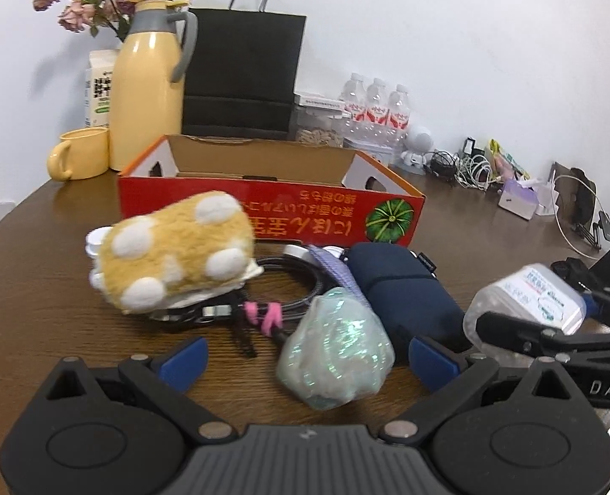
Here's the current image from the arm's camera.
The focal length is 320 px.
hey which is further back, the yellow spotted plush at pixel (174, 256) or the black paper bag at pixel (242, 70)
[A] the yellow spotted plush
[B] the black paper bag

B

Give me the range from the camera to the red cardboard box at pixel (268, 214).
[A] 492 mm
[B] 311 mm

B

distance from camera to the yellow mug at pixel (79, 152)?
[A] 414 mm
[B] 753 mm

A

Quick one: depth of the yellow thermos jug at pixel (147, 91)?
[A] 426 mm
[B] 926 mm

A

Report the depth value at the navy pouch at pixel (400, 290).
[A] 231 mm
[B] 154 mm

A

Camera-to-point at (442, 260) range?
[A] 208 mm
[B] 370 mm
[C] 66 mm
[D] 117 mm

B

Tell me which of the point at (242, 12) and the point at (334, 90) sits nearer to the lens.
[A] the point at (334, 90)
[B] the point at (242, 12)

B

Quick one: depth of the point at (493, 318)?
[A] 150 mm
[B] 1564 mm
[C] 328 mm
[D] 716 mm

A

